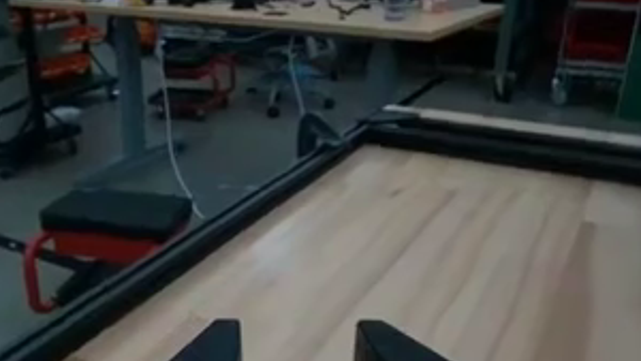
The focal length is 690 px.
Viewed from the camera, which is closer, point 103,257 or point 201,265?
point 201,265

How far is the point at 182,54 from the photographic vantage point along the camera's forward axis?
4.207 m

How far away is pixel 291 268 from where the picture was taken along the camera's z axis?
53.5cm

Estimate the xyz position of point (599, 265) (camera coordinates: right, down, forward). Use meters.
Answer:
(0.215, 0.068, 0.558)

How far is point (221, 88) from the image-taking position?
14.489ft

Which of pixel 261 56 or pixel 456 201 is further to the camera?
pixel 261 56

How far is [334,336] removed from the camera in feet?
1.467

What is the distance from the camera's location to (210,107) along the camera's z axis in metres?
4.195

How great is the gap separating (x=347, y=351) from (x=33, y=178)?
3.133m

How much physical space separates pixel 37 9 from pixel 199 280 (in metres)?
3.253

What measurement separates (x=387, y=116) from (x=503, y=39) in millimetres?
3645

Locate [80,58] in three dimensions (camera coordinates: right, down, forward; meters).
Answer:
(-1.344, -0.679, 3.804)

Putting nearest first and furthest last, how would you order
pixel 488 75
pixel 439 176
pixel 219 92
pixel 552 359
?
pixel 552 359 < pixel 439 176 < pixel 219 92 < pixel 488 75

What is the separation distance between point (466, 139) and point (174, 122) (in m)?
3.315

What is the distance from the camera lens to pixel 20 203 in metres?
2.920

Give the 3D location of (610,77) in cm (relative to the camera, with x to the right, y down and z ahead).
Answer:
(168.9, -59.3, 432.7)

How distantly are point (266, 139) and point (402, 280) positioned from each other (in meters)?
3.212

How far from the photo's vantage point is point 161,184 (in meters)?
3.149

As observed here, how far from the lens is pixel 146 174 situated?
3.261m

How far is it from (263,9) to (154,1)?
62.7 centimetres

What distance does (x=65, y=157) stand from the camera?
3506 millimetres

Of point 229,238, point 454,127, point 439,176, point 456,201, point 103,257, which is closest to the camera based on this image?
point 229,238

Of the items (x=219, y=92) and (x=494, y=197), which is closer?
(x=494, y=197)
